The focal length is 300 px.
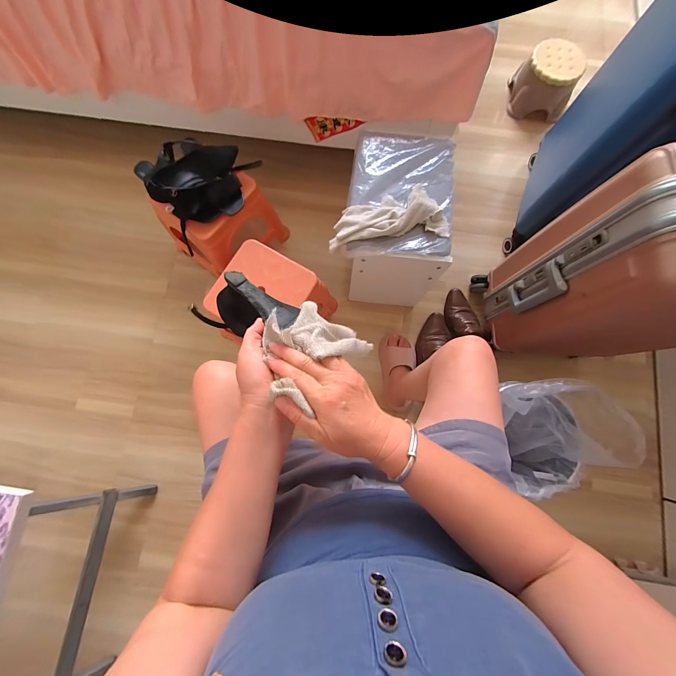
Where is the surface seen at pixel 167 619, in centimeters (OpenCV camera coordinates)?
(-12.7, 21.0, 22.2)

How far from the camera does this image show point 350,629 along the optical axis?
0.167 meters

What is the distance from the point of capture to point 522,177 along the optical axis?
1213 mm

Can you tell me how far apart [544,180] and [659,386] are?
2.605ft

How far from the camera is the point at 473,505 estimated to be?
25.6cm

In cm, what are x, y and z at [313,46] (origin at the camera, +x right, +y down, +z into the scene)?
(-6.0, -70.8, 72.5)

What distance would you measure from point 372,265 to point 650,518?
1.189 m

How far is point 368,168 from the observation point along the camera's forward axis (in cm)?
70.0

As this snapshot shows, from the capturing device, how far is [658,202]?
44.4 cm

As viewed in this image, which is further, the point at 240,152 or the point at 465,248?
the point at 465,248

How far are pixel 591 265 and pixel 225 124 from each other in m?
1.053

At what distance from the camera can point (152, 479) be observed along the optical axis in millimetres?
963

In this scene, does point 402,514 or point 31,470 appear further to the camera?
point 31,470

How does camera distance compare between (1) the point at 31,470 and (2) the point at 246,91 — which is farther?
(1) the point at 31,470

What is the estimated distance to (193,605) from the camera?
0.783ft

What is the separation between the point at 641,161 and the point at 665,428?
0.944 meters

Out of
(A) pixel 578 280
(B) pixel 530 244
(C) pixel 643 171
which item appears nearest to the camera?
(C) pixel 643 171

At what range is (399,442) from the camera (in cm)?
27.9

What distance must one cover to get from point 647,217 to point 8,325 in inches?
66.22

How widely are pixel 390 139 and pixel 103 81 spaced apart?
2.741 ft

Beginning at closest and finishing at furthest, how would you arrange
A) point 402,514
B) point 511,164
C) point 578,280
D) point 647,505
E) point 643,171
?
point 402,514
point 643,171
point 578,280
point 647,505
point 511,164

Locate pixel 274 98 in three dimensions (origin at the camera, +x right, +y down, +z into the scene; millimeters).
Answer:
(-178, -675, 840)

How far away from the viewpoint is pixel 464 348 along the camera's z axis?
0.530 metres
